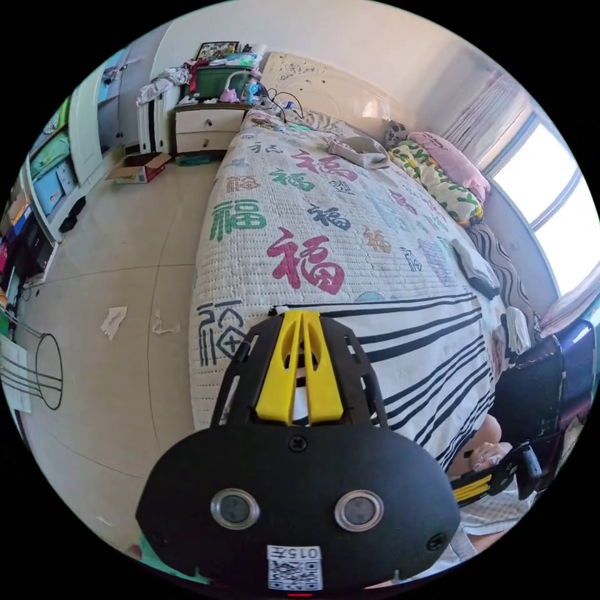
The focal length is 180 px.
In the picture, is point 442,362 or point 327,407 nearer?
point 327,407

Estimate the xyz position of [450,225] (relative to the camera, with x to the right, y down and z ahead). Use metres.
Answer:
(0.875, -0.479, 0.748)

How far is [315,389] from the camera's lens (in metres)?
0.070

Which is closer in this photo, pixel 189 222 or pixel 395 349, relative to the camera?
pixel 395 349

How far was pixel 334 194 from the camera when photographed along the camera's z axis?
1.229ft

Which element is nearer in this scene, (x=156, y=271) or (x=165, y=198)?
(x=156, y=271)

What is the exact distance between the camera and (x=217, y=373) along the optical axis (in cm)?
16.4

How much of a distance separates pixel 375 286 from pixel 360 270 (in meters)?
0.037

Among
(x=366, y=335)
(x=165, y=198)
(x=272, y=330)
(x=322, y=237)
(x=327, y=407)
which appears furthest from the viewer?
(x=165, y=198)

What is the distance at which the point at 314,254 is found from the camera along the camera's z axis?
263mm

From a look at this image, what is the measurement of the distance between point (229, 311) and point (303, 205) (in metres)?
0.256

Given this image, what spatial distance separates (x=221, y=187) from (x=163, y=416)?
733 millimetres

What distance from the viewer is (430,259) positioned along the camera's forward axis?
0.401m

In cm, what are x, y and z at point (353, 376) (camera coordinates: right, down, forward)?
(2.3, 3.2, 7.5)

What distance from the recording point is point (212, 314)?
189 mm

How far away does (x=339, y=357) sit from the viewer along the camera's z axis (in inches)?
3.33

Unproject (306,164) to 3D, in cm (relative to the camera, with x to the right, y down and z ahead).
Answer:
(1.0, -43.2, 43.0)

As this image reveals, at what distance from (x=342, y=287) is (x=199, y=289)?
7.91 inches

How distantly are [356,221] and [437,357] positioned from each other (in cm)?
31.1

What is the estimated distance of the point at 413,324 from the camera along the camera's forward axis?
258 millimetres

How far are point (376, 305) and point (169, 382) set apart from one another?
69.2 cm

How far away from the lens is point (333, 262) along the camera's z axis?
27.2 centimetres

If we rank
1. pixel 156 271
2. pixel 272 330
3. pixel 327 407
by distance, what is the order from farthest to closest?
pixel 156 271 > pixel 272 330 > pixel 327 407
